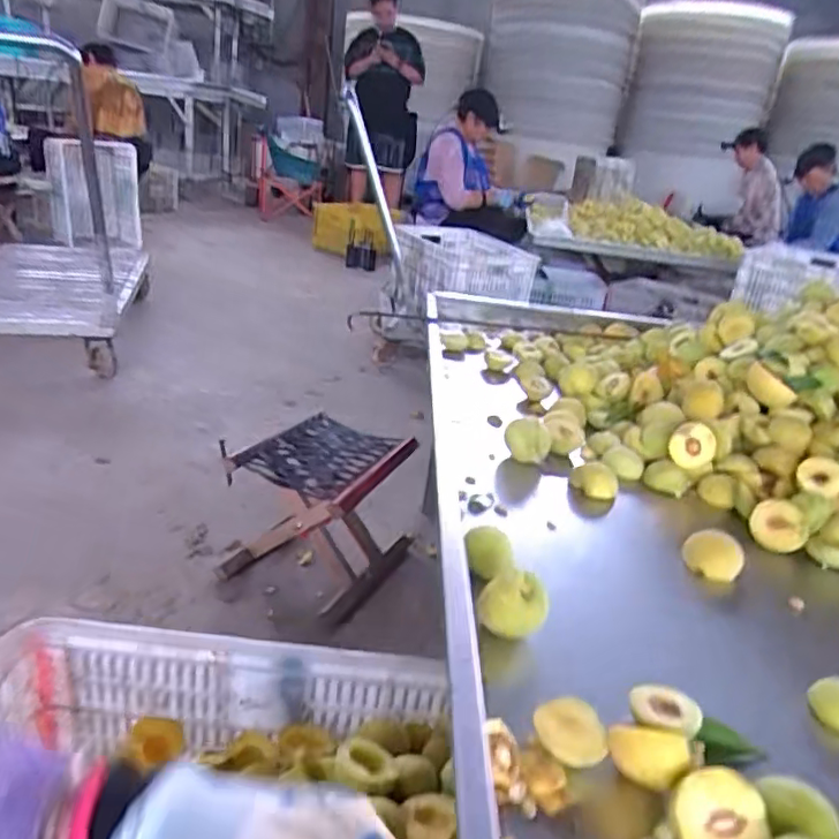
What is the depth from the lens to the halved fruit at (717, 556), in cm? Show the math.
Edges: (681, 556), (745, 556)
Physical span parallel to the image plane ≈ 7.1 cm
Apparent span = 745 - 681 = 64 px
Focal length ≈ 670 px
Distance from the camera = focal length · physical span / apparent span = 670 · 7.1 / 64 = 74.3 cm
